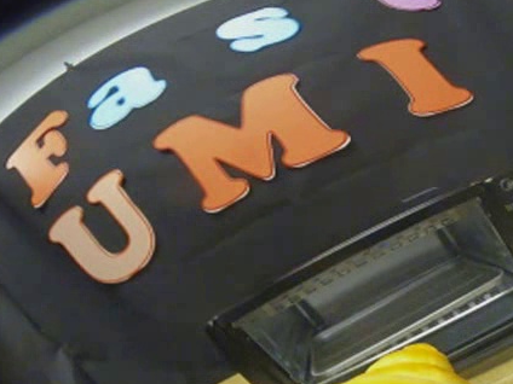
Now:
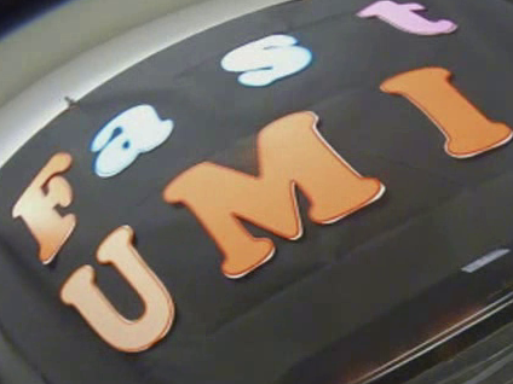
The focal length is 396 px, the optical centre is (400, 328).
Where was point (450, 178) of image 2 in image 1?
[409, 133]
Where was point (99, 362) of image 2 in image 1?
[80, 297]
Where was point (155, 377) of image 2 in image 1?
[131, 306]
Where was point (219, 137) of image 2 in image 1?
[208, 94]
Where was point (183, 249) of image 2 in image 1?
[167, 189]
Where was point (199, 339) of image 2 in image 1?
[174, 268]
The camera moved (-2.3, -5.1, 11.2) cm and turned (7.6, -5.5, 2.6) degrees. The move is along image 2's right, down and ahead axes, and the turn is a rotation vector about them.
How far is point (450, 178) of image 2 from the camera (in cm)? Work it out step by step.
Same point in image 1: (409, 133)
Lens distortion: too large to triangulate
Estimated depth ~ 70.0 cm
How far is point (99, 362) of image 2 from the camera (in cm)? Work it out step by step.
Same point in image 1: (80, 297)
Lens distortion: too large to triangulate
Estimated depth ~ 74.2 cm
